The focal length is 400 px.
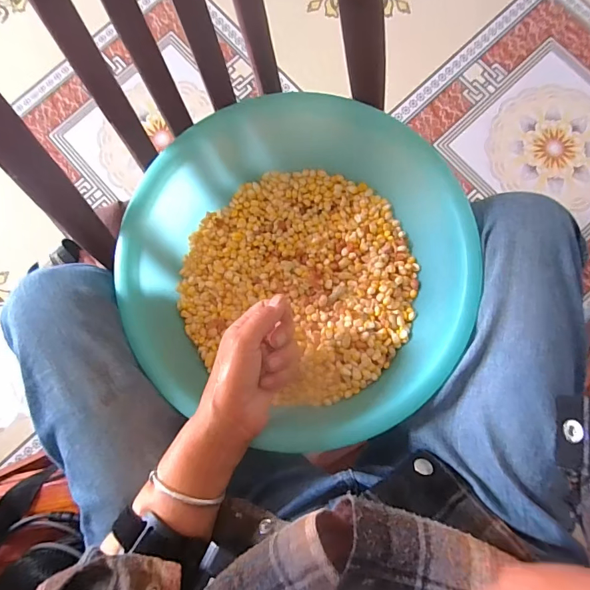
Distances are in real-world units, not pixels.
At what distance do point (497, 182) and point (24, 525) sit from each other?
915 millimetres

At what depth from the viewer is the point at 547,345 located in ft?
1.119

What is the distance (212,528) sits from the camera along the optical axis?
1.051ft

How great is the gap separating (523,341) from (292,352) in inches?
7.74

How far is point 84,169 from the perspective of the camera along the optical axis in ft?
2.665

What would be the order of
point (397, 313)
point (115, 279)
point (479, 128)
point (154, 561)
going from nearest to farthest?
point (154, 561), point (115, 279), point (397, 313), point (479, 128)

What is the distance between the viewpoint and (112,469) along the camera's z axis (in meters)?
0.329

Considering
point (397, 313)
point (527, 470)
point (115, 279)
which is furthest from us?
point (397, 313)

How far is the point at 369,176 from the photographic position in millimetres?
449

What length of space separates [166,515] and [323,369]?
189mm

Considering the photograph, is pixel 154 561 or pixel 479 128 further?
pixel 479 128

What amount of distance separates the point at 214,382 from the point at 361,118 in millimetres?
294

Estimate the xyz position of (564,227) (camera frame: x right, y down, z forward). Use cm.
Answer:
(23.8, -6.0, 35.5)

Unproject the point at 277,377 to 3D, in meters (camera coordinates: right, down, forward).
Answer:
(-0.016, 0.073, 0.360)

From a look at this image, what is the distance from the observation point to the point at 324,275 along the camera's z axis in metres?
0.455

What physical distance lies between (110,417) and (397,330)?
282 millimetres

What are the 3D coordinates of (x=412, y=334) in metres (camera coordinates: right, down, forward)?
(0.122, 0.041, 0.418)

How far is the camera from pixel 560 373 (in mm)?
347

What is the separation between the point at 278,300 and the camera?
359mm

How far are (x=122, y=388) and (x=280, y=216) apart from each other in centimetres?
25.4

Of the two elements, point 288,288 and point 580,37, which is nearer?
point 288,288

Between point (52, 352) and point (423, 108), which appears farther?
point (423, 108)

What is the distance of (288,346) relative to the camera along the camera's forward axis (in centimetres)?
36.4
